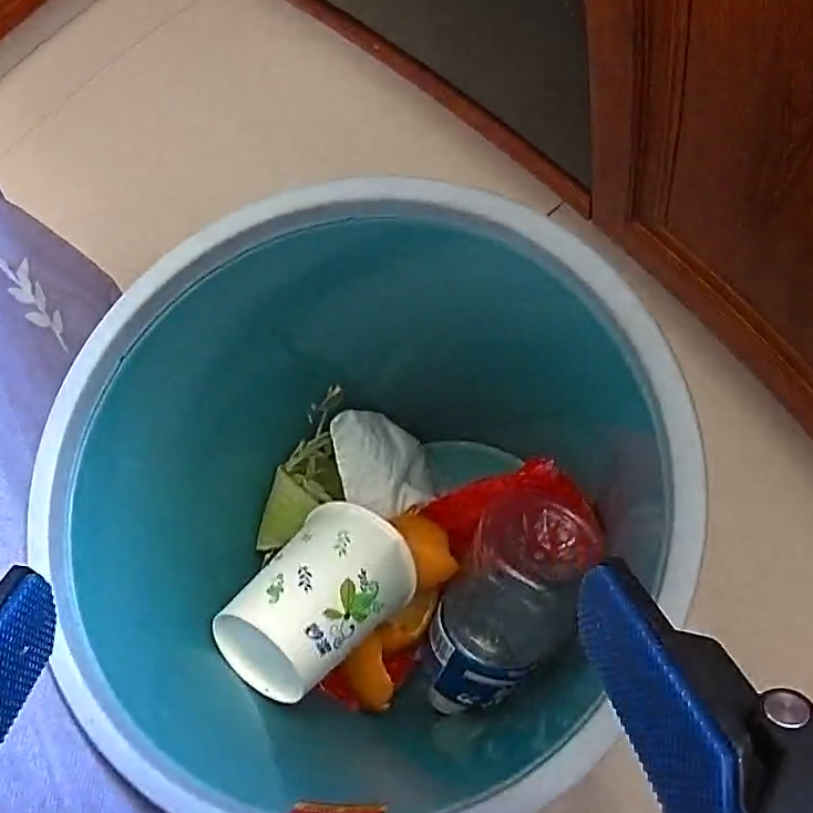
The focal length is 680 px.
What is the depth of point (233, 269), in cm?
26.6
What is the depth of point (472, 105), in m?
0.646
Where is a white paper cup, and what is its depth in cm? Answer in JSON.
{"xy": [341, 573], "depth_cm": 29.3}
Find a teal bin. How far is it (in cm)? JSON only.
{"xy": [465, 318], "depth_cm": 27.9}
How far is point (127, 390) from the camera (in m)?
0.272
